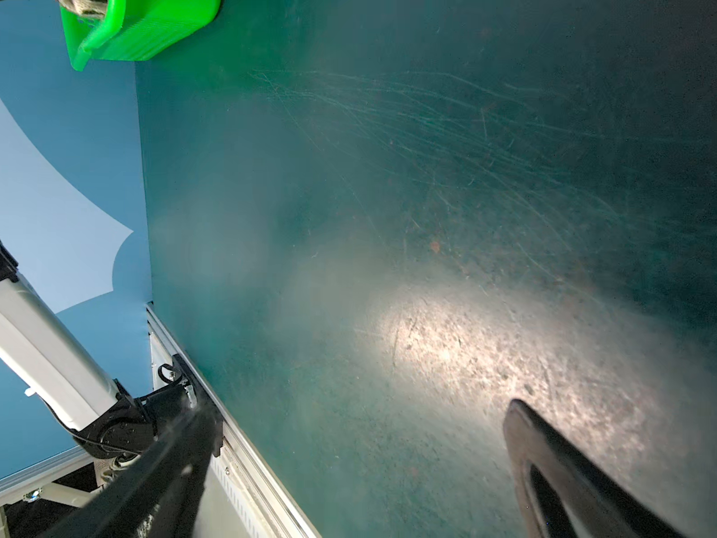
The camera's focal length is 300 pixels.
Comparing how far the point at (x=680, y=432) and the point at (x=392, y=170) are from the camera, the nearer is the point at (x=680, y=432).
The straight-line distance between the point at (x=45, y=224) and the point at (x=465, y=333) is 755 mm.
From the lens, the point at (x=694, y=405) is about 113 mm away.
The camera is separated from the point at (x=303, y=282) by 263 mm.
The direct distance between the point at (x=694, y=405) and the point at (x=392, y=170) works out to 160 mm.
